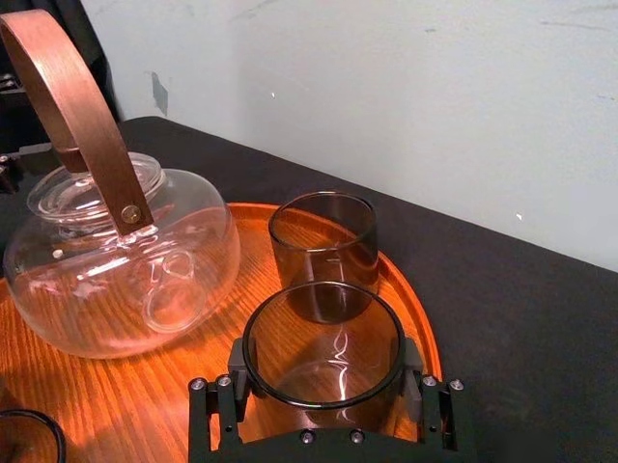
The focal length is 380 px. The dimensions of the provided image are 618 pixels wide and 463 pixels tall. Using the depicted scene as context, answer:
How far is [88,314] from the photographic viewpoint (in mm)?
204

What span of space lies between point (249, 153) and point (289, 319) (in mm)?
355

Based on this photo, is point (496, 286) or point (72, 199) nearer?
point (72, 199)

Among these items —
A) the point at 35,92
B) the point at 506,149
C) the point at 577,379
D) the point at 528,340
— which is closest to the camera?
the point at 577,379

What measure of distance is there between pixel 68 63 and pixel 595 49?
0.274 meters

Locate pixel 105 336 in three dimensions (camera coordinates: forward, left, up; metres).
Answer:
(0.210, 0.114, -0.055)

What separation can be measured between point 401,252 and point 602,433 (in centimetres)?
15.7

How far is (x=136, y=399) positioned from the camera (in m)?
0.209

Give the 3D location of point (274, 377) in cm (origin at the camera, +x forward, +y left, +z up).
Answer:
(18.5, 1.8, -6.9)

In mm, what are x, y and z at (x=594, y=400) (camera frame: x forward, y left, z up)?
(179, -135, -78)

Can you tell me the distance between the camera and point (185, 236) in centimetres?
21.7

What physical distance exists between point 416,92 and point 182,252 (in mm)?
224

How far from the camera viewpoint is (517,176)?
0.918ft

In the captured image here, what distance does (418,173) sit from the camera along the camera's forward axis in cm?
34.4

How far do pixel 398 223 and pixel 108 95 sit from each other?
0.846m

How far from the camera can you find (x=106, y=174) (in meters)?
0.178

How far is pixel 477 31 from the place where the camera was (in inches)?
10.00

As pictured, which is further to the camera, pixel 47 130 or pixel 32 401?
pixel 47 130

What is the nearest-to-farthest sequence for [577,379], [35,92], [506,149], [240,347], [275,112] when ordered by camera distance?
[240,347], [577,379], [35,92], [506,149], [275,112]

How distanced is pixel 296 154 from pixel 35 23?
316mm

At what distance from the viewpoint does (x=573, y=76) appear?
0.228 m

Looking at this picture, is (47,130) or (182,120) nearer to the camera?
(47,130)

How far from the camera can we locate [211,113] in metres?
0.573
